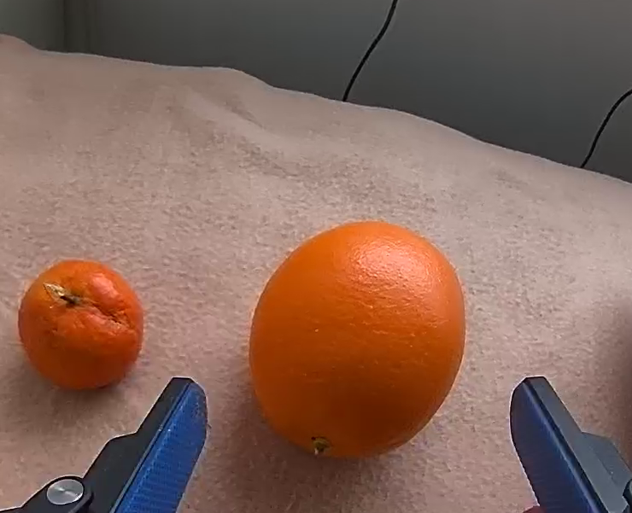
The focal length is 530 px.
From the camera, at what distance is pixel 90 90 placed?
0.827 feet

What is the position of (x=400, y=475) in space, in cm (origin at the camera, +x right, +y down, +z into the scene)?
(2.7, 7.4, 16.4)

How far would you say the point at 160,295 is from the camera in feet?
0.62

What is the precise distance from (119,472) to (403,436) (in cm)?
8.5

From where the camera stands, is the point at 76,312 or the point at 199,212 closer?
the point at 76,312

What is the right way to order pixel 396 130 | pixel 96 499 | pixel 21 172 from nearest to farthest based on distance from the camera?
pixel 96 499 < pixel 21 172 < pixel 396 130

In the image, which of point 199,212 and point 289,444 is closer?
point 289,444

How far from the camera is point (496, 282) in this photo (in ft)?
0.75

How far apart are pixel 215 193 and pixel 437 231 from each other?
103mm

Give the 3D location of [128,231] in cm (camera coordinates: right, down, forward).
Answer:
(-7.6, -1.0, 20.3)

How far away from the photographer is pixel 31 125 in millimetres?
227

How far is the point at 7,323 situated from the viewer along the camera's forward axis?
0.17 m

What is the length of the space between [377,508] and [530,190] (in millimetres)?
204

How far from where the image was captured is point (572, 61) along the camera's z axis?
39.4 cm

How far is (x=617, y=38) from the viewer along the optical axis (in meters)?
0.37

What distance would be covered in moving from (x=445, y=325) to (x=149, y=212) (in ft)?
0.43

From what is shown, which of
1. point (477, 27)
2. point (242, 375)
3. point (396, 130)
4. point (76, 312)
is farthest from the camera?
point (477, 27)

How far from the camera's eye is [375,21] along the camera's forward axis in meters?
0.38

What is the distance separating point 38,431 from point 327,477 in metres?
0.10

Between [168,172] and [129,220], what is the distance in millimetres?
34

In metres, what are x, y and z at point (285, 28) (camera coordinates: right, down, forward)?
(-0.027, -0.183, 0.396)

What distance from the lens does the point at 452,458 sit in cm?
17.1

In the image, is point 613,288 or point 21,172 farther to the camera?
point 613,288
